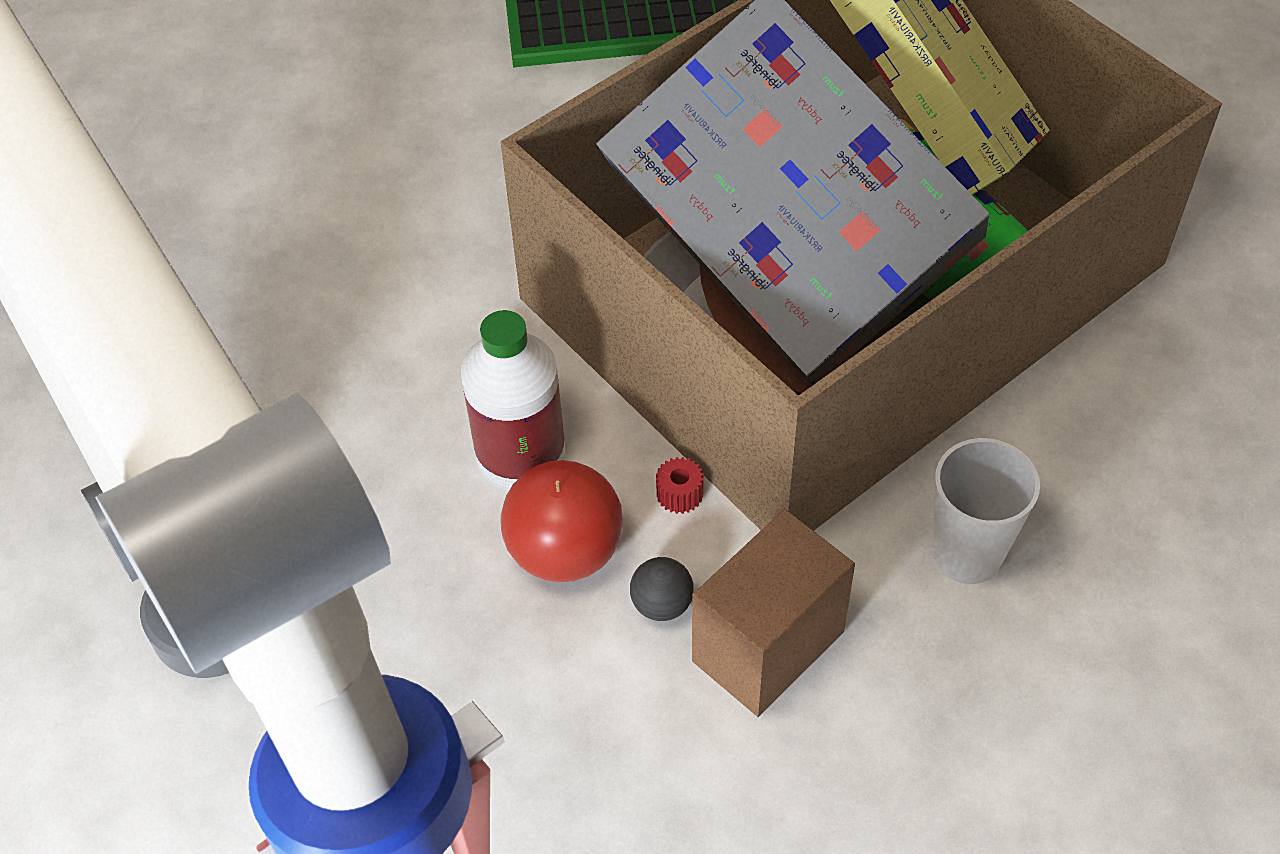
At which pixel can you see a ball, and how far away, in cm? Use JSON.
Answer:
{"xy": [661, 589], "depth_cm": 110.4}

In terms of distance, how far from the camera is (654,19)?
1.454 m

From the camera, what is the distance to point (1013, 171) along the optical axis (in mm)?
1362

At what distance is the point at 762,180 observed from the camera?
1118 millimetres

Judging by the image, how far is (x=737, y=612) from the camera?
1.034 metres

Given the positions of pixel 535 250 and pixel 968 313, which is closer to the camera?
pixel 968 313

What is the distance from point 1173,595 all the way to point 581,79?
25.70 inches

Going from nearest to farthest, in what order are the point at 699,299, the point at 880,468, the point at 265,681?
the point at 265,681, the point at 880,468, the point at 699,299

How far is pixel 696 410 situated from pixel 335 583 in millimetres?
638

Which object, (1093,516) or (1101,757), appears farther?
(1093,516)

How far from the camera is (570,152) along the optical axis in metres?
1.210

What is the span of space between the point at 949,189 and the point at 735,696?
1.175 ft

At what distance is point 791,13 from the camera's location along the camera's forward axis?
1.128 m

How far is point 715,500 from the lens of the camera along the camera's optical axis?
3.905ft

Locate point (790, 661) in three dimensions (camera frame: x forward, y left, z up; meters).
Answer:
(1.073, -0.096, -0.149)

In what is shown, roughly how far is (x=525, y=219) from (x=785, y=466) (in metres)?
0.274

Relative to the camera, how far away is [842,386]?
1048 millimetres

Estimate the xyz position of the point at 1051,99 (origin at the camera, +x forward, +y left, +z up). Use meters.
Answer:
(1.294, -0.316, 0.251)
